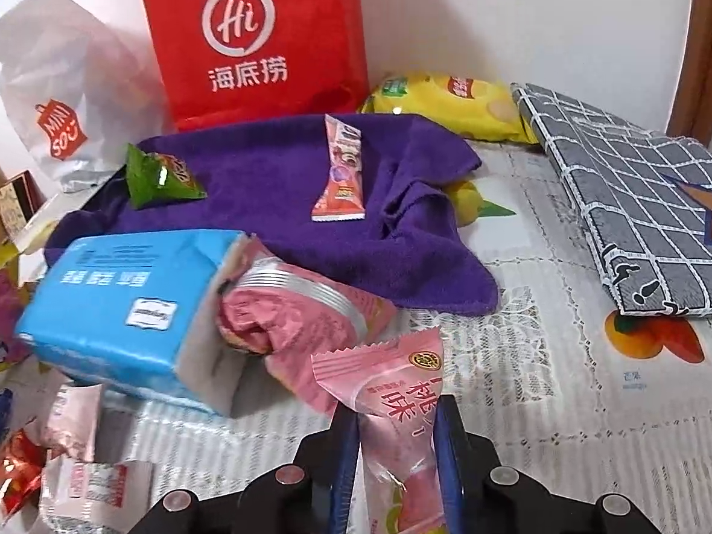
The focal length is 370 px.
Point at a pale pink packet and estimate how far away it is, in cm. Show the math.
Location: (284, 312)
Endpoints: (271, 374), (323, 276)
Size in the image = √((323 − 271)² + (374 − 276)²) = 111 px
Physical size ≈ 4.8 cm
Distance = focal length × physical size / size in the image = 370 × 4.8 / 111 = 16.0 cm
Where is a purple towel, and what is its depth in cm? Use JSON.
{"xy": [263, 173], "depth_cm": 31.7}
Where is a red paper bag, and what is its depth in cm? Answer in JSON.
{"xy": [254, 12], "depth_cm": 25.1}
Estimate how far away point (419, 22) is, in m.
0.36
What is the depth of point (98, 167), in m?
0.34
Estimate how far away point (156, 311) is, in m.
0.14
